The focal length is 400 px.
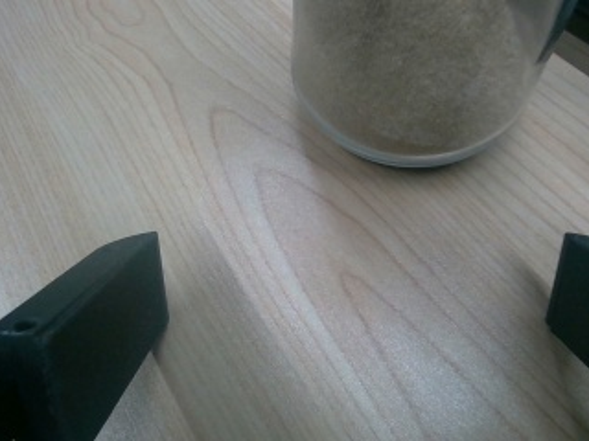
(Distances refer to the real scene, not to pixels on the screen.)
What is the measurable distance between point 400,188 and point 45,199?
0.350 ft

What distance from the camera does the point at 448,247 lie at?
10.8 centimetres

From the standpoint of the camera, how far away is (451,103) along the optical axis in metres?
0.096

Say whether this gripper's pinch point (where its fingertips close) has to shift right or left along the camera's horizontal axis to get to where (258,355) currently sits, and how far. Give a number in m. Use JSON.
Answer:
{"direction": "left", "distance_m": 0.025}

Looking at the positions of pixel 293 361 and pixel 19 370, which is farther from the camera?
pixel 293 361

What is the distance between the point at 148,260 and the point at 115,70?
9.9 cm

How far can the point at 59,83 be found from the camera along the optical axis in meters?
0.147

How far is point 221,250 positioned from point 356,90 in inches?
2.20

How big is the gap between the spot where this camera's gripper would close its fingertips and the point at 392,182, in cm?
2.4

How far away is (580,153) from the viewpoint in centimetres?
12.0

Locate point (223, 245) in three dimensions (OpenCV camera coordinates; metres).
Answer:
(-0.020, 0.007, 0.113)

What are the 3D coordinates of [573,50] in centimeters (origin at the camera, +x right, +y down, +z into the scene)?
(10.3, -6.3, 14.1)

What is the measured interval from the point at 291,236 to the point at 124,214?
0.163 feet

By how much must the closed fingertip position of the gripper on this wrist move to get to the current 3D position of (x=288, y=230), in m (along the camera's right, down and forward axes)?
(-0.018, -0.004, 0.002)

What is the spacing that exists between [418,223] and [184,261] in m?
0.066

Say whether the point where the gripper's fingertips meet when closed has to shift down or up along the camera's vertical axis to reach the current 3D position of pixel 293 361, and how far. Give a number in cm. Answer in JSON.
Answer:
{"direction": "down", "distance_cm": 2.8}

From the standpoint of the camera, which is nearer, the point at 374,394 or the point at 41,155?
the point at 374,394

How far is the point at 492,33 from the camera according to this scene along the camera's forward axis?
0.081m

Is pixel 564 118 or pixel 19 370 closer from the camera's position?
pixel 19 370

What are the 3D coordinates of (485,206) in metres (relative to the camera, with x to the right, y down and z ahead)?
(0.056, -0.004, 0.114)

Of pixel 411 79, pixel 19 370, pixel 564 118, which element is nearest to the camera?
pixel 19 370

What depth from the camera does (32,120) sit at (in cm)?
14.0

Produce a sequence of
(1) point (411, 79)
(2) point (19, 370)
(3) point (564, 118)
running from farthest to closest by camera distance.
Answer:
(3) point (564, 118) → (1) point (411, 79) → (2) point (19, 370)

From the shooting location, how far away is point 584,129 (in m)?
0.125

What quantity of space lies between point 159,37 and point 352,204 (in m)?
0.103

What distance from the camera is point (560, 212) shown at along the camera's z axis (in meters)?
0.111

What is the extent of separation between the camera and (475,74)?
0.292 ft
